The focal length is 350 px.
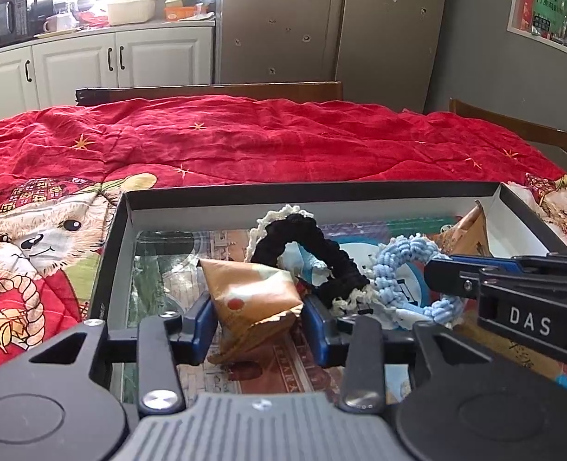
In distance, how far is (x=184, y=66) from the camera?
141.9 centimetres

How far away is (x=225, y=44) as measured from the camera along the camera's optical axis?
1101 mm

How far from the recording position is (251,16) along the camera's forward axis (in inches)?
41.41

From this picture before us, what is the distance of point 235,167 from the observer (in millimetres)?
319

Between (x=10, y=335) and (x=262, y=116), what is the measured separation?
1.184 ft

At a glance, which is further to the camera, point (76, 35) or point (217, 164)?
point (76, 35)

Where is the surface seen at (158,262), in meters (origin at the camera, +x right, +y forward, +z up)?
(-0.076, 0.201, -0.020)

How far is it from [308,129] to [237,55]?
91.7 cm

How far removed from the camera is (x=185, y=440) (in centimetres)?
4.9

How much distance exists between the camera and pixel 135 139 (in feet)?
1.094

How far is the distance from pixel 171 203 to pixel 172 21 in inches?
58.54

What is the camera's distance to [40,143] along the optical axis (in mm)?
312

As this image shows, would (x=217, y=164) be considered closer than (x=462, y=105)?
Yes

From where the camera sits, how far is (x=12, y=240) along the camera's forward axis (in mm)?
206

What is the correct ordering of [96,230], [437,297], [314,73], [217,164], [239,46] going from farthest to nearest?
[314,73] → [239,46] → [217,164] → [96,230] → [437,297]

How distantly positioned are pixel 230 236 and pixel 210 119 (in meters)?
0.212

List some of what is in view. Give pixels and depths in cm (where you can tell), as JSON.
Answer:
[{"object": "red bear-print quilt", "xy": [221, 140], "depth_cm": 34.6}, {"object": "black scrunchie", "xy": [307, 243], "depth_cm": 19.4}, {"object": "shallow black box", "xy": [267, 193], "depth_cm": 22.8}, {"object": "blue knitted scrunchie", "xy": [402, 265]}]

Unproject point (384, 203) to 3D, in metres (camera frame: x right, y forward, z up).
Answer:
(0.077, 0.254, 0.020)
